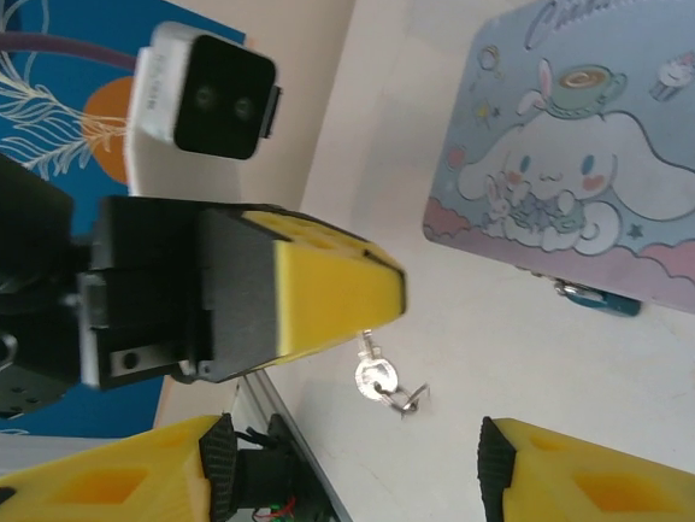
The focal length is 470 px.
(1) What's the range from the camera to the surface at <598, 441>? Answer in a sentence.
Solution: The estimated depth of the surface at <598, 441> from the camera is 23.6 centimeters.
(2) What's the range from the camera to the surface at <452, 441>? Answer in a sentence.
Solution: The estimated depth of the surface at <452, 441> from the camera is 32.9 centimeters.
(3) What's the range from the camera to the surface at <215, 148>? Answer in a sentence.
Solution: The estimated depth of the surface at <215, 148> from the camera is 18.4 centimeters.
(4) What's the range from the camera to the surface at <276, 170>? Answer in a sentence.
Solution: The estimated depth of the surface at <276, 170> from the camera is 78.4 centimeters.
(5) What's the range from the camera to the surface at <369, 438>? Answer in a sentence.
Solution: The estimated depth of the surface at <369, 438> from the camera is 42.6 centimeters.
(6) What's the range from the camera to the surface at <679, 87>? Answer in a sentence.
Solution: The estimated depth of the surface at <679, 87> from the camera is 16.0 centimeters.
